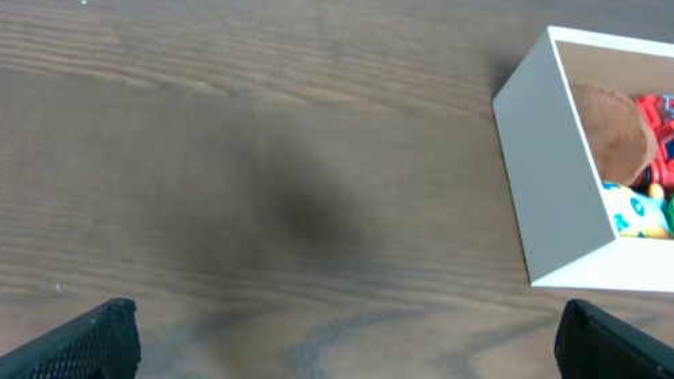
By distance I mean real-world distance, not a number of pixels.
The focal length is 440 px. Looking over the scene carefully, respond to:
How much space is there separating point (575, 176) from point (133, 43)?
0.388 meters

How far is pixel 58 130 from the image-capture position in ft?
1.139

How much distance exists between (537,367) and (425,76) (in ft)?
0.913

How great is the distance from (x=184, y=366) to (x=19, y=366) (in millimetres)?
244

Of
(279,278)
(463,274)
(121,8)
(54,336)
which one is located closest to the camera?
(54,336)

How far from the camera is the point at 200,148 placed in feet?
1.187

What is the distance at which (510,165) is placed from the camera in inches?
15.50

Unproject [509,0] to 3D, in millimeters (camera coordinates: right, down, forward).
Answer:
(213, -233, 528)

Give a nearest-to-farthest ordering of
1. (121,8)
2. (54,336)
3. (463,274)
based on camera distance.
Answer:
(54,336) < (463,274) < (121,8)

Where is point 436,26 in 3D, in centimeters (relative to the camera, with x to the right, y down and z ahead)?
(11.1, -18.2, 48.1)

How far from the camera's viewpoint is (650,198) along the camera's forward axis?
0.358 m

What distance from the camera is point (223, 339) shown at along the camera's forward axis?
0.982 feet

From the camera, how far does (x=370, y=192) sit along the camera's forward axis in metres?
0.369

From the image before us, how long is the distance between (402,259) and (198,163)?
0.591 ft

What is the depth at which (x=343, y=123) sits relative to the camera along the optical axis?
0.397 m

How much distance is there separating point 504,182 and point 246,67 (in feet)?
0.855

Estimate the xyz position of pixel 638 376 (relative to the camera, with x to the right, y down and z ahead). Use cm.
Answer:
(4.8, 3.0, 7.1)

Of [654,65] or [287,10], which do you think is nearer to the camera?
[654,65]

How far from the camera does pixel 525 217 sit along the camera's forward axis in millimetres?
367

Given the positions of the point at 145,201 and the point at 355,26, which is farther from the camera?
the point at 355,26

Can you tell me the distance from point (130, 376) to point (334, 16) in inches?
16.90

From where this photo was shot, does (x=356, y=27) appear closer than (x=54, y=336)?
No

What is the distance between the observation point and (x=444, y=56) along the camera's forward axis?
46.1cm
